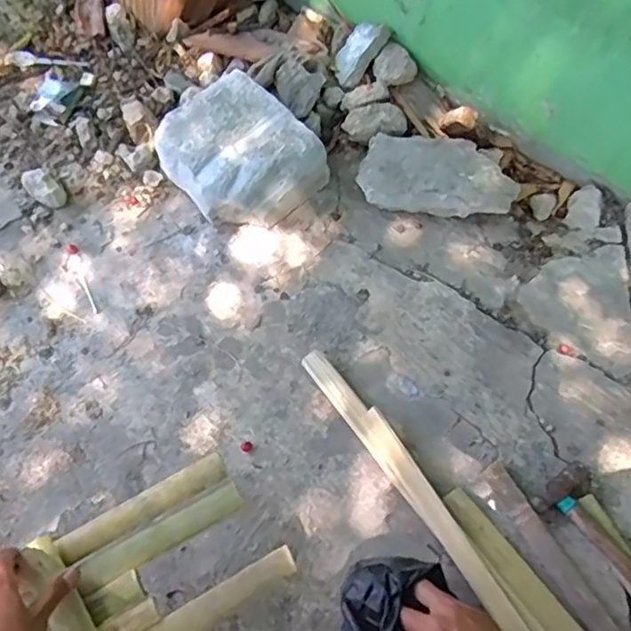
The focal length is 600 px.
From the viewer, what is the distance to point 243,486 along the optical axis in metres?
0.765

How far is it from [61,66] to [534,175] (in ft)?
2.947

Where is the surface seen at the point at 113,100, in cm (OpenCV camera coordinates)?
(-36.9, -39.2, 110.2)

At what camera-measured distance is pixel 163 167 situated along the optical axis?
1.012 meters

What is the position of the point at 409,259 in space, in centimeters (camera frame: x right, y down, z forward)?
(14.5, -8.7, 93.3)

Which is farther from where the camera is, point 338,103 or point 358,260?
point 338,103

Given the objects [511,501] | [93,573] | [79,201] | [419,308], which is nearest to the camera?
[93,573]

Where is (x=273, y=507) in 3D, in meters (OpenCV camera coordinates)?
(-0.052, 0.238, 0.750)

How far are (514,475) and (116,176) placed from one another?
0.793m

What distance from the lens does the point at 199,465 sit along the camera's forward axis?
656 millimetres

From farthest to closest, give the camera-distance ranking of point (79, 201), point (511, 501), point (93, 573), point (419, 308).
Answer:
point (79, 201)
point (419, 308)
point (511, 501)
point (93, 573)

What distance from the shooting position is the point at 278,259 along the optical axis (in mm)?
946

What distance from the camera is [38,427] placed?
0.827 m

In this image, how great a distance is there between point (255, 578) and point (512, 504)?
1.053 feet

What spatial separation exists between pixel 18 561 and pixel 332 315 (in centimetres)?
48.9

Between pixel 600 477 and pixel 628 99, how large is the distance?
0.504 metres

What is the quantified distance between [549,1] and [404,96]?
0.298m

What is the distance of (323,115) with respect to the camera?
3.518 ft

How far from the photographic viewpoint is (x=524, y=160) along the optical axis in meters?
1.014

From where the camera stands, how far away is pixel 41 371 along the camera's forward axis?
2.871 feet

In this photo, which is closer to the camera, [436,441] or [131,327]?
[436,441]

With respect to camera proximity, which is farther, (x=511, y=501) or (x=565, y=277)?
(x=565, y=277)

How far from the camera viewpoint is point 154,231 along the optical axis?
0.995 meters
